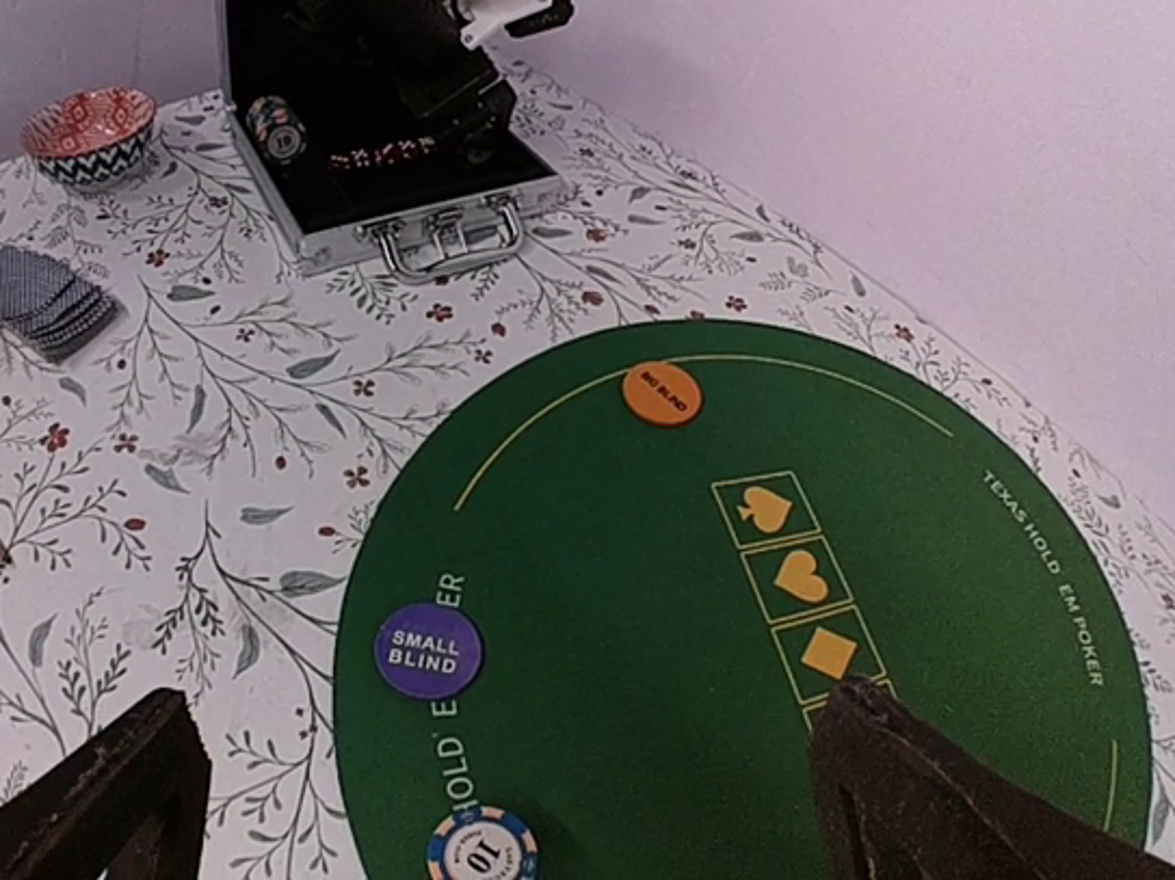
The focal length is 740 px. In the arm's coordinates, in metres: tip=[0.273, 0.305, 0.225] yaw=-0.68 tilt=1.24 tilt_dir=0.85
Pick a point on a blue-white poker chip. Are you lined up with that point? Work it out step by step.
Blue-white poker chip: at (483, 842)
Where the gripper would land if it went straight down: (448, 876)
Offset right in the picture ≈ 0.012 m
Offset up in the picture ≈ 0.011 m
Picture right, in the arm's axes = (cos(yaw), sin(yaw)) = (cos(-0.68), sin(-0.68)) = (0.778, -0.629)
Picture up, in the arm's axes = (-sin(yaw), cos(yaw)) = (0.629, 0.778)
Move = offset right × picture right + offset up × picture up = 0.012 × (0.778, -0.629) + 0.011 × (0.629, 0.778) = (0.016, 0.001) m
New position = tip + move = (0.273, 0.305) + (0.016, 0.001) = (0.289, 0.306) m
Length of the move = √(0.016² + 0.001²) = 0.016 m
Lined up (within 0.02 m)? 0.016 < 0.02, so yes
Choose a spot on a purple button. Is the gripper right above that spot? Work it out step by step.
Purple button: at (425, 643)
Where the gripper would land if it went straight down: (448, 876)
Offset right in the picture ≈ -0.012 m
Offset up in the picture ≈ 0.104 m
Picture right, in the arm's axes = (cos(yaw), sin(yaw)) = (cos(-0.68), sin(-0.68)) = (0.778, -0.629)
Picture up, in the arm's axes = (-sin(yaw), cos(yaw)) = (0.629, 0.778)
Move = offset right × picture right + offset up × picture up = -0.012 × (0.778, -0.629) + 0.104 × (0.629, 0.778) = (0.056, 0.088) m
New position = tip + move = (0.273, 0.305) + (0.056, 0.088) = (0.329, 0.393) m
Length of the move = √(0.056² + 0.088²) = 0.104 m
Lined up (within 0.02 m)? 0.104 ≥ 0.02, so no
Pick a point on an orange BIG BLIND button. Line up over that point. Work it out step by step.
Orange BIG BLIND button: at (661, 392)
Where the gripper would land if it went straight down: (448, 876)
Offset right in the picture ≈ 0.121 m
Offset up in the picture ≈ 0.265 m
Picture right, in the arm's axes = (cos(yaw), sin(yaw)) = (cos(-0.68), sin(-0.68)) = (0.778, -0.629)
Picture up, in the arm's axes = (-sin(yaw), cos(yaw)) = (0.629, 0.778)
Move = offset right × picture right + offset up × picture up = 0.121 × (0.778, -0.629) + 0.265 × (0.629, 0.778) = (0.261, 0.130) m
New position = tip + move = (0.273, 0.305) + (0.261, 0.130) = (0.534, 0.435) m
Length of the move = √(0.261² + 0.130²) = 0.292 m
Lined up already (within 0.02 m)? 0.292 ≥ 0.02, so no
